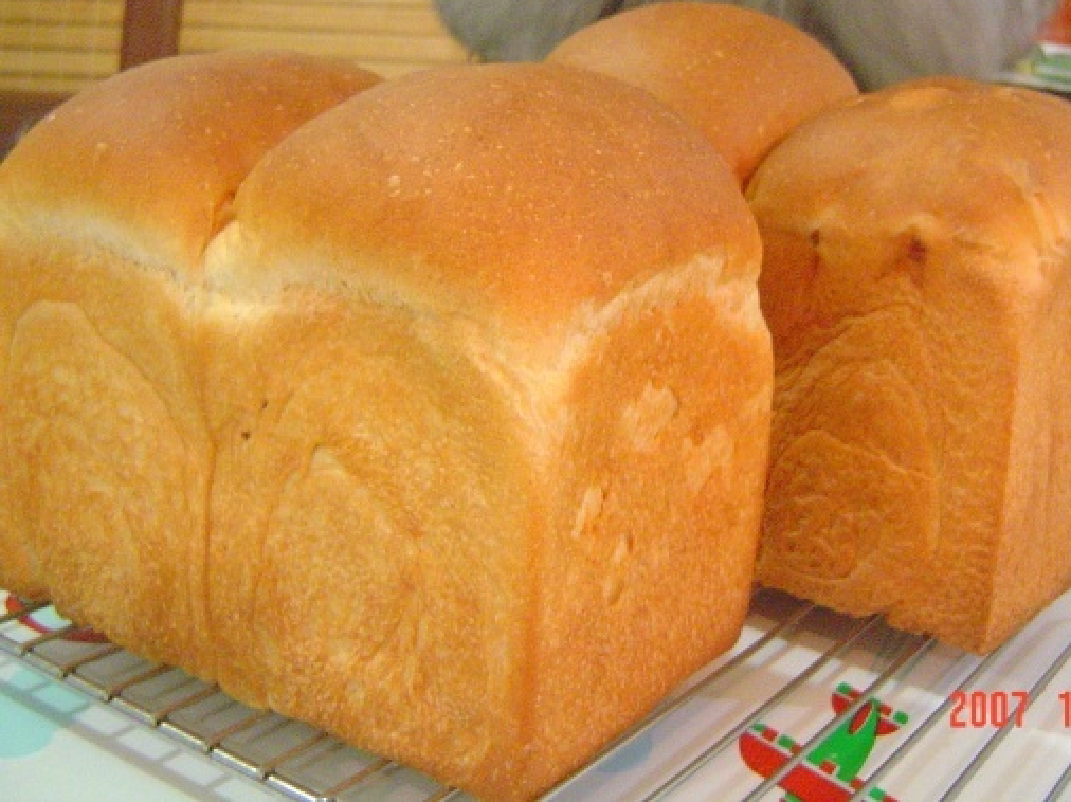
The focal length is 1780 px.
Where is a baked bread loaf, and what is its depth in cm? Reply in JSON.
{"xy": [951, 354], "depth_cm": 54.7}
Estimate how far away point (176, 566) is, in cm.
51.7
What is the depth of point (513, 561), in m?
0.458
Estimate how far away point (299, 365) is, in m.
0.488
